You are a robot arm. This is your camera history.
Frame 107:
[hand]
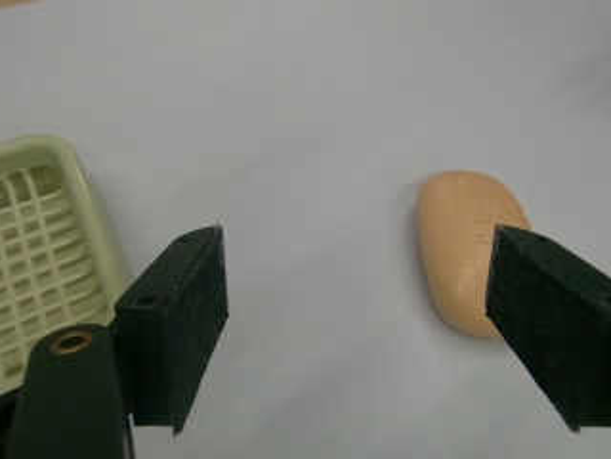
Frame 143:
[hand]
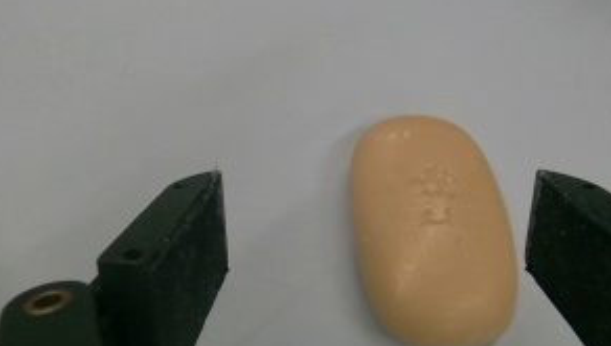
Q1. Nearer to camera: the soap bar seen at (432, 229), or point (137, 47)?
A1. the soap bar seen at (432, 229)

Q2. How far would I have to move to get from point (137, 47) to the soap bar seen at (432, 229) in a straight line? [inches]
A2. 6.4 in

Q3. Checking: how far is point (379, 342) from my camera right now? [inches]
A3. 6.2 in

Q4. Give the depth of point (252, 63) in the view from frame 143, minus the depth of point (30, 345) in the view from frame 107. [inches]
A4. 2.4 in

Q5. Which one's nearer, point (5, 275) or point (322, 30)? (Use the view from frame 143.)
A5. point (5, 275)

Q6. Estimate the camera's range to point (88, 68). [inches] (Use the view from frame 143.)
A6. 8.4 in

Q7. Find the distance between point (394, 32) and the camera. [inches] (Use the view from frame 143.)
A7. 9.2 in

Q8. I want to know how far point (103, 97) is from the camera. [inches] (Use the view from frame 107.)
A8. 10.3 in

